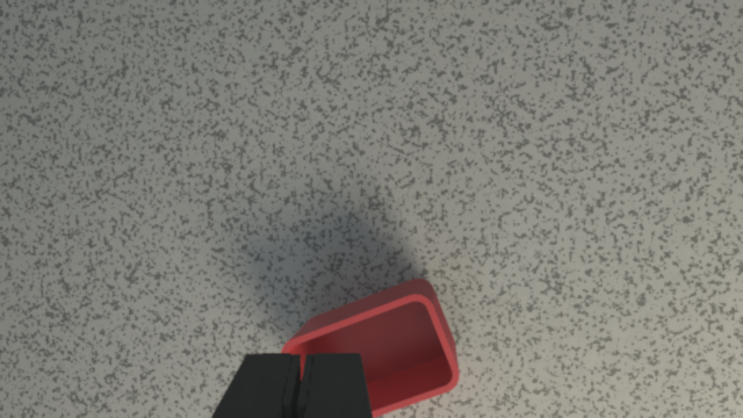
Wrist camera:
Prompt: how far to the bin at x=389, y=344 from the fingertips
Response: 27.2 centimetres

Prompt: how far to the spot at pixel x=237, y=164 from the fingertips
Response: 29.9 centimetres

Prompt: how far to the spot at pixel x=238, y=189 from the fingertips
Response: 29.5 centimetres

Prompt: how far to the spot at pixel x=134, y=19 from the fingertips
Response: 37.2 centimetres

